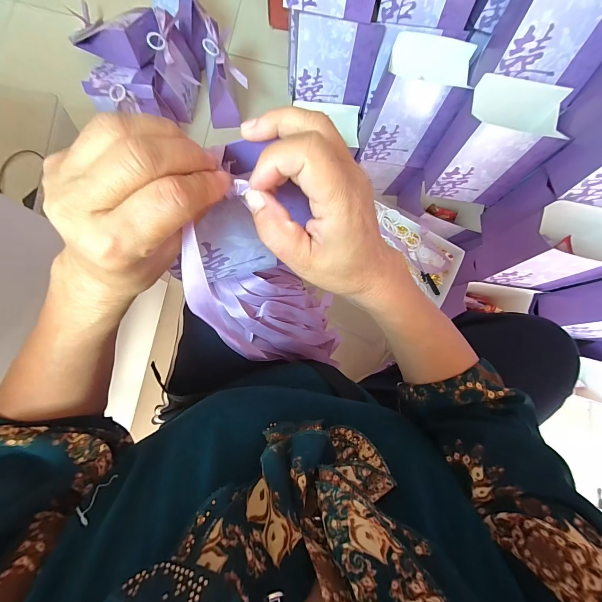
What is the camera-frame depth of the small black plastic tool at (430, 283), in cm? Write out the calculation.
Opposite edges: (420, 271), (440, 294)
Physical size parallel to the image plane ≈ 5.5 cm
Size in the image = √((440 - 420)² + (294 - 271)²) = 30 px
Focal length ≈ 290 px
Depth = focal length · physical size / size in the image = 290 · 5.5 / 30 = 53.2 cm
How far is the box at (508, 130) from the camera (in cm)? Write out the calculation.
Opposite edges: (526, 79), (470, 202)
Physical size parallel to the image plane ≈ 21.6 cm
Size in the image = √((526 - 470)² + (202 - 79)²) = 135 px
Depth = focal length · physical size / size in the image = 290 · 21.6 / 135 = 46.4 cm
